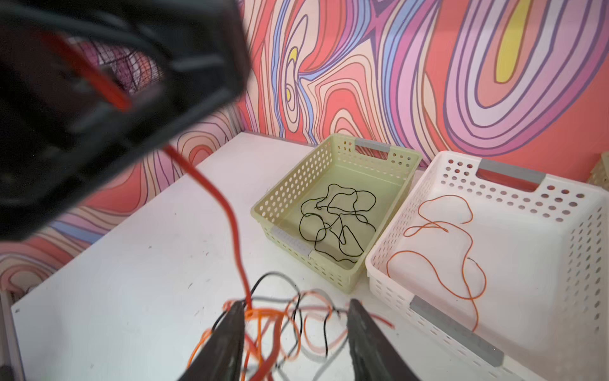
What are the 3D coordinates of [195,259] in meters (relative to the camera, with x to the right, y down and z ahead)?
(-0.200, 0.135, 0.442)

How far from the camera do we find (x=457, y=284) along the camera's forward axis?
0.318m

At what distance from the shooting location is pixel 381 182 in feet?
1.625

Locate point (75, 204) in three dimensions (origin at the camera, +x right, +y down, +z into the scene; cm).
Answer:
(-5.5, 0.4, 5.4)

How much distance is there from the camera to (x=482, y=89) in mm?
398

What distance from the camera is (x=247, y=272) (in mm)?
398

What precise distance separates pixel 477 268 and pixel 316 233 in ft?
0.852

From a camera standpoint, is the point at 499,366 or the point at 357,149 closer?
the point at 499,366

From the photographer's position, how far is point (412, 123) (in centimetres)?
50.1

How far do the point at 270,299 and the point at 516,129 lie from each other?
0.539 meters

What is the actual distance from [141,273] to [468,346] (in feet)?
1.768

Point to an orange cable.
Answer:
(231, 214)

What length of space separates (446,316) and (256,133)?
0.751 m

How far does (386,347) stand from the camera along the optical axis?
0.215 ft

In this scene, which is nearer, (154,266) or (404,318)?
(404,318)

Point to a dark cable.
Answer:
(336,221)

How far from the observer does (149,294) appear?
1.325ft

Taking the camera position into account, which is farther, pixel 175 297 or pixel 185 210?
pixel 185 210

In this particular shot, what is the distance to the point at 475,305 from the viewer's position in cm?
29.6
